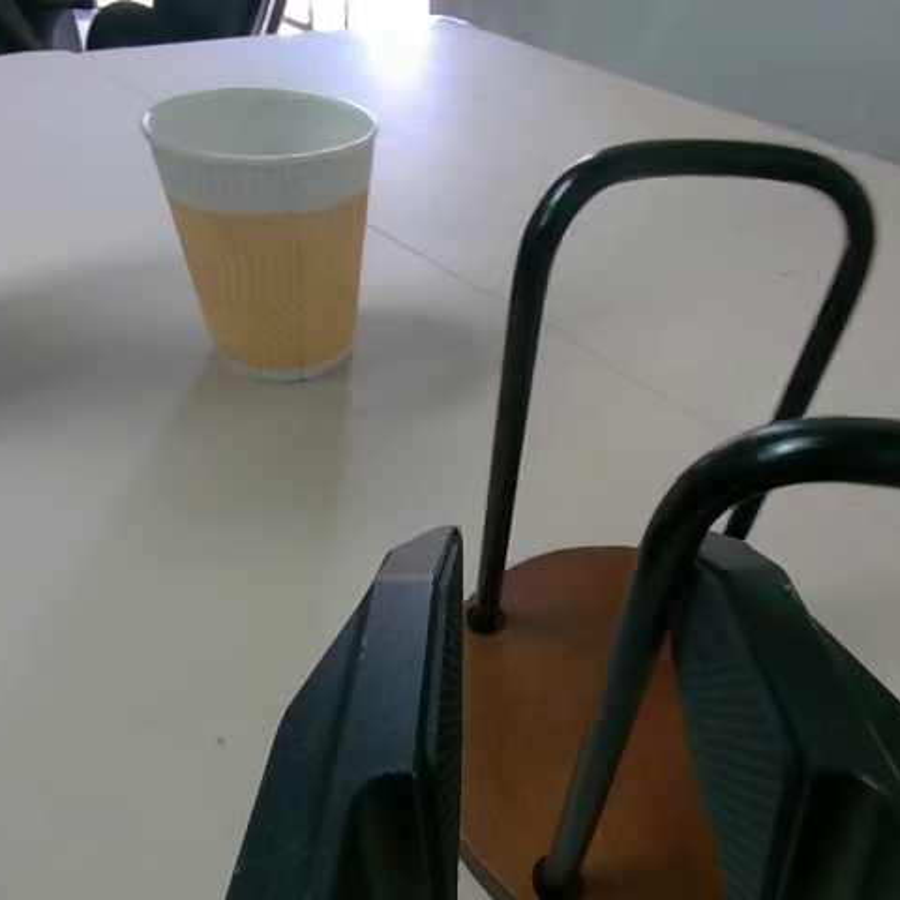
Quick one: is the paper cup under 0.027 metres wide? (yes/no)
No

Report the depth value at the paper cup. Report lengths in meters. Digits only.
0.230

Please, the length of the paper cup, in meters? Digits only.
0.105

